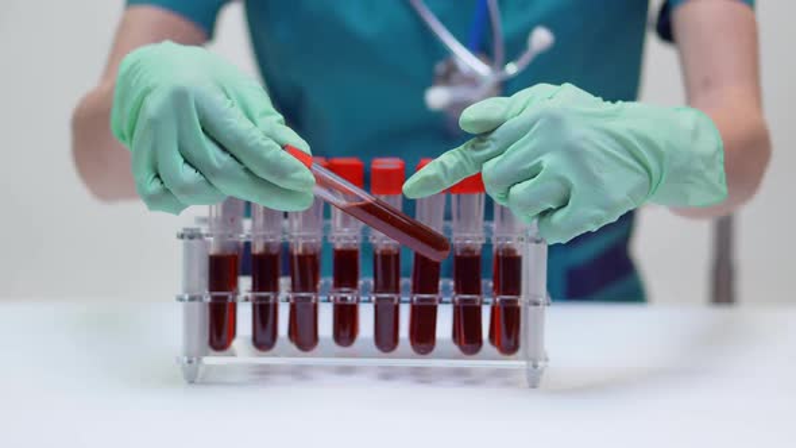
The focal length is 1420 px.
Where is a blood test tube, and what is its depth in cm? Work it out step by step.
Location: (386, 255)
Endpoints: (386, 352), (387, 158)
Size in the image = √((387 - 386)² + (352 - 158)²) = 194 px
Physical size ≈ 12.9 cm
Depth = focal length · physical size / size in the image = 1420 · 12.9 / 194 = 94.4 cm
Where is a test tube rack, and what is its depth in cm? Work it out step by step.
Location: (363, 346)
Endpoints: (182, 316), (544, 327)
Size in the image = √((544 - 182)² + (327 - 316)²) = 362 px
Physical size ≈ 24.0 cm
Depth = focal length · physical size / size in the image = 1420 · 24.0 / 362 = 94.1 cm
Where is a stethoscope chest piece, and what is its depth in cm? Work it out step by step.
Location: (458, 88)
Endpoints: (425, 97), (499, 82)
Size in the image = √((499 - 425)² + (97 - 82)²) = 76 px
Physical size ≈ 6.2 cm
Depth = focal length · physical size / size in the image = 1420 · 6.2 / 76 = 115.8 cm
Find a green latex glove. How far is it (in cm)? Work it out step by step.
Location: (582, 159)
Endpoints: (409, 178), (722, 159)
Size in the image = √((722 - 409)² + (178 - 159)²) = 314 px
Physical size ≈ 20.1 cm
Depth = focal length · physical size / size in the image = 1420 · 20.1 / 314 = 90.9 cm
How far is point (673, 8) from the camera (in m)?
1.196
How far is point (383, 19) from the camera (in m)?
1.186
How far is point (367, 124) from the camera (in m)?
1.215
